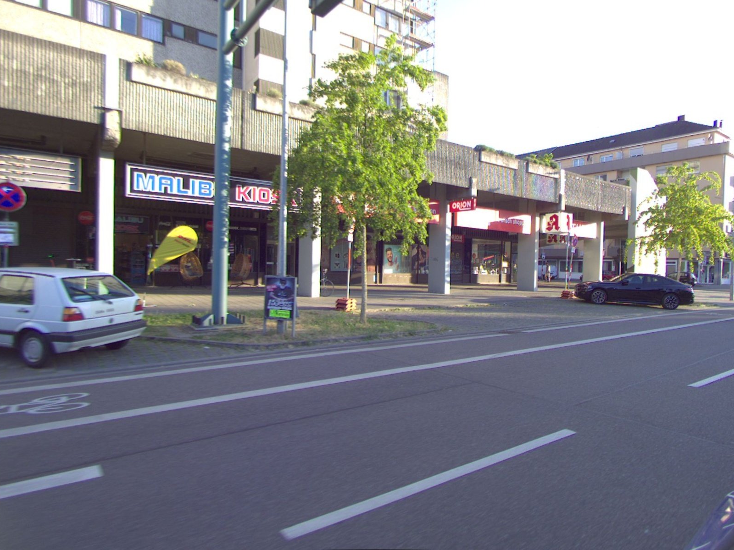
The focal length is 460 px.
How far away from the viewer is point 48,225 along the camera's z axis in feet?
57.8

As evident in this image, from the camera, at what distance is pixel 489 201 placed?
94.2ft

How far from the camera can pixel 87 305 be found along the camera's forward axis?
23.4 ft

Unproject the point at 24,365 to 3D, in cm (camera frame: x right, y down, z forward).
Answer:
(-522, 132, 707)

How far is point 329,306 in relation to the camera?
1480 centimetres

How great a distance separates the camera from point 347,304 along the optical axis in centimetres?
1425

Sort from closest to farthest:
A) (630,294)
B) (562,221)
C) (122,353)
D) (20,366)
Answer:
(20,366) → (122,353) → (630,294) → (562,221)

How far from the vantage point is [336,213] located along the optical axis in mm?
10876

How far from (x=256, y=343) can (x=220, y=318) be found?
72.0 inches

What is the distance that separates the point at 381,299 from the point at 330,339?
312 inches

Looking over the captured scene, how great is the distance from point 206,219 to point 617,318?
17.2 metres

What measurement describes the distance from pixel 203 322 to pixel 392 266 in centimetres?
1857

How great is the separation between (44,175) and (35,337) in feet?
27.3

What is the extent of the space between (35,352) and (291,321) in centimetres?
549

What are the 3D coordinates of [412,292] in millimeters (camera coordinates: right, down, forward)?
(2151, 771, 21297)

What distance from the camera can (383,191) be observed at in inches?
412

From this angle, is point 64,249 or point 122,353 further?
point 64,249

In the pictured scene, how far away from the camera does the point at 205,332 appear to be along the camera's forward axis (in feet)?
31.3

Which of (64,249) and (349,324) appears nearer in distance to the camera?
(349,324)

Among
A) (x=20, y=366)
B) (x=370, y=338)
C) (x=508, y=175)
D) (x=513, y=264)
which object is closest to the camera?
(x=20, y=366)

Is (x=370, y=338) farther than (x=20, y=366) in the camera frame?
Yes

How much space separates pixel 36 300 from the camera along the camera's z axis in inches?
272

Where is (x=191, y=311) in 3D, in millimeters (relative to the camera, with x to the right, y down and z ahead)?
(-4705, 956, 12350)
